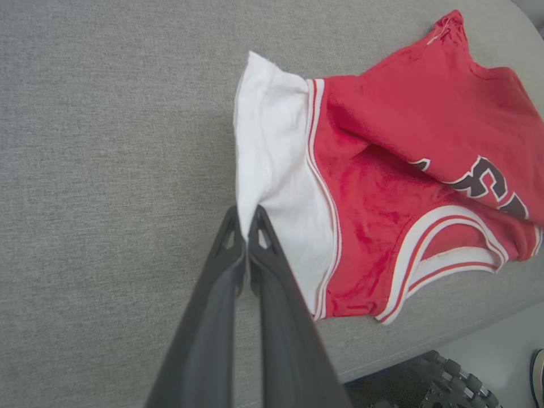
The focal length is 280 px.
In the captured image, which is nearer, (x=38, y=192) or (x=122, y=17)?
(x=38, y=192)

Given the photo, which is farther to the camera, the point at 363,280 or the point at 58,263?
the point at 363,280

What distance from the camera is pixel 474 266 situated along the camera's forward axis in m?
0.285

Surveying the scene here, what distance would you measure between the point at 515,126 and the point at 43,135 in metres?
0.418

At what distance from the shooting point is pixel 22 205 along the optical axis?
0.142 m

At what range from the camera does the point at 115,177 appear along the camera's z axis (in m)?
0.165

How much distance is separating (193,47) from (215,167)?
100 mm

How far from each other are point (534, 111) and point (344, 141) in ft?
0.799

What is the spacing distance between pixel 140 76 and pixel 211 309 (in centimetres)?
18.5

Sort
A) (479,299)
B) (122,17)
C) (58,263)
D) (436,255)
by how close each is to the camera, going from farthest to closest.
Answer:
(479,299)
(436,255)
(122,17)
(58,263)

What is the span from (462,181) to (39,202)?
31.2 cm

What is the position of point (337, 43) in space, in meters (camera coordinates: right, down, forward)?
(0.063, -0.155, 0.270)

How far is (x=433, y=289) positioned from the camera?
0.263 metres

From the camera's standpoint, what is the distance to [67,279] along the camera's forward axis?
5.80 inches

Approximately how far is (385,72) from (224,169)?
19.0 centimetres

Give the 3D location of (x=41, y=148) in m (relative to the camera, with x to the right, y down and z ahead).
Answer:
(-0.142, -0.034, 0.150)

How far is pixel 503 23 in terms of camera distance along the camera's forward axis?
1.499ft

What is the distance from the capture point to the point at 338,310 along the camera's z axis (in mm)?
204

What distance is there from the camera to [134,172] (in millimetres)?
170

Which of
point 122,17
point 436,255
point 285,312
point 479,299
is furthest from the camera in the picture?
point 479,299

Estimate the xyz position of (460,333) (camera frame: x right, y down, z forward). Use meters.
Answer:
(0.171, 0.118, 0.273)

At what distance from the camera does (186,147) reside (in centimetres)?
18.8
